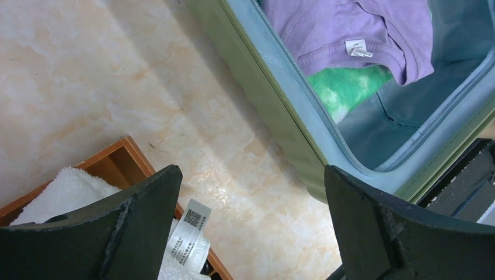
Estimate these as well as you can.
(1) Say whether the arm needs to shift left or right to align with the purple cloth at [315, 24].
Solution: Right, as far as I can tell.
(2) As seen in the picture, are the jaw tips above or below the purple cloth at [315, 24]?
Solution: The jaw tips appear below the purple cloth at [315, 24] in the picture.
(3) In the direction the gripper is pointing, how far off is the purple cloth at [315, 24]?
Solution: That'd be 20 cm.
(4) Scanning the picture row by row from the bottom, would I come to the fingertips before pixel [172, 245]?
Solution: No.
